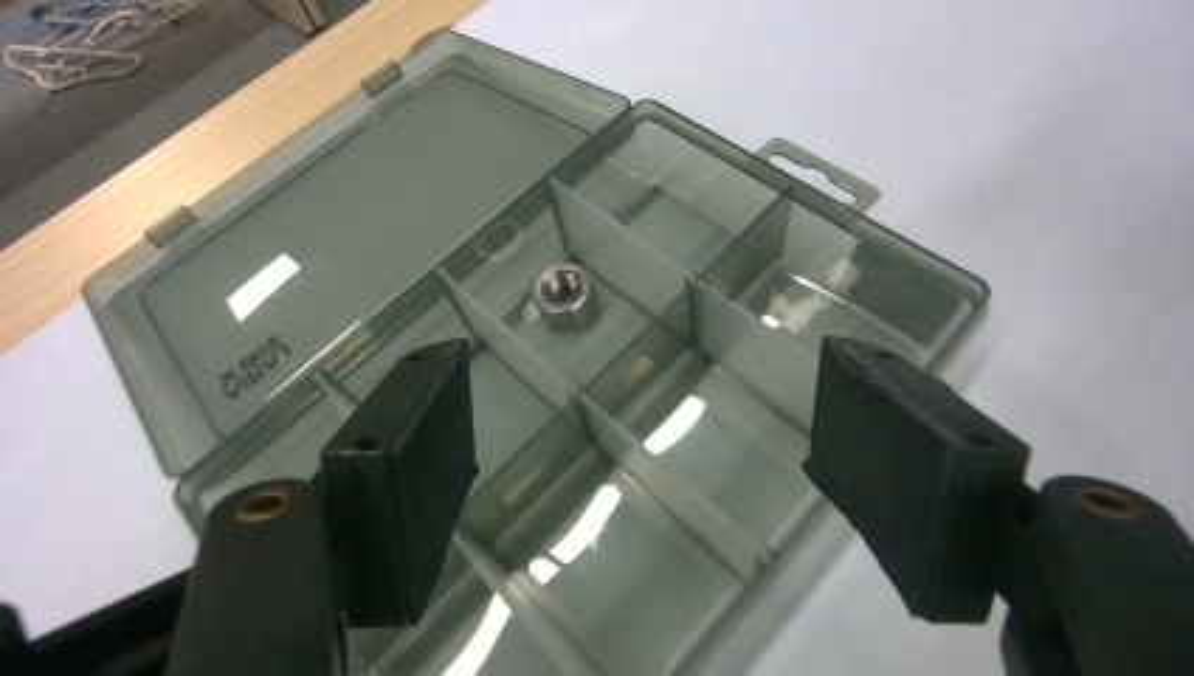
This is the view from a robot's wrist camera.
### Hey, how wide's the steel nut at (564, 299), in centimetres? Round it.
~2cm

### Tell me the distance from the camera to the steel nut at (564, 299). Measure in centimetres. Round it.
~22cm

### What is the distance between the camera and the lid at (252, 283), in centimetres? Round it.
~24cm

